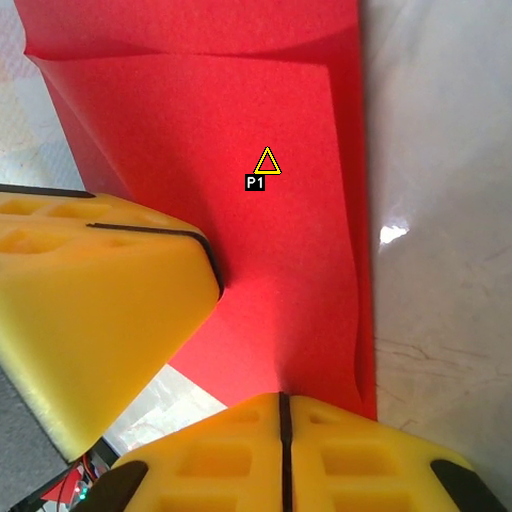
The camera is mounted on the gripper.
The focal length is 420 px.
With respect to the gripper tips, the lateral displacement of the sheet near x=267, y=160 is 0.004m to the left.
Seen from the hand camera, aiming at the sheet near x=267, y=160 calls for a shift up.
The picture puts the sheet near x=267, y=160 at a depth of 0.061m.
